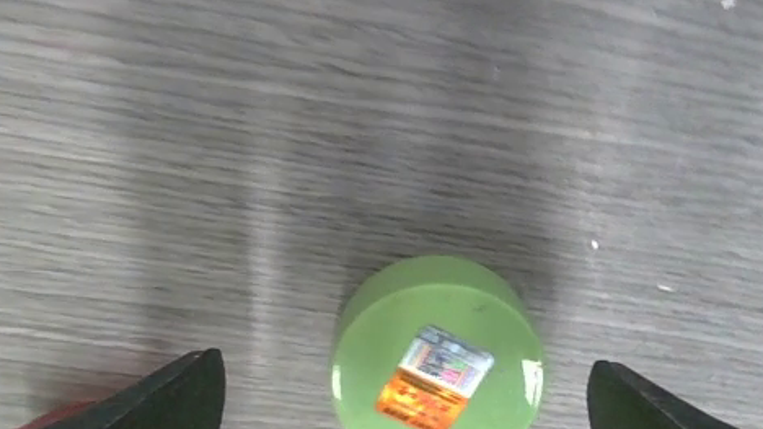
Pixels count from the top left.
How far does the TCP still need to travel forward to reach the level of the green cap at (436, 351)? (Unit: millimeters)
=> 8 millimeters
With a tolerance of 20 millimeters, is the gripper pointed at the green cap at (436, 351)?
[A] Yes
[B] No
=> [A]
